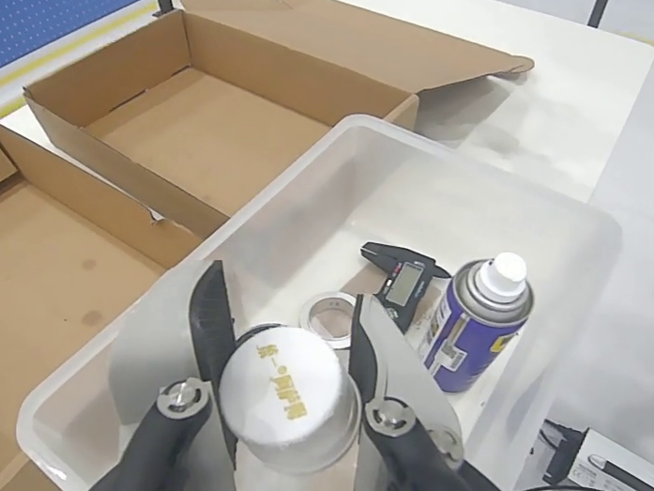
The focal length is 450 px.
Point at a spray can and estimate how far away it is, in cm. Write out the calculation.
Position in the image: (483, 308)
Endpoints: (445, 292), (506, 344)
Span in the image = sqrt((506 - 445)^2 + (344 - 292)^2) = 80 px
Physical span ≈ 4.3 cm
Depth = focal length * physical span / span in the image = 450 * 4.3 / 80 = 24.2 cm
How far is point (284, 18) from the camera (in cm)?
57.4
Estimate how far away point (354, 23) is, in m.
0.62
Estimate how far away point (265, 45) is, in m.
0.47
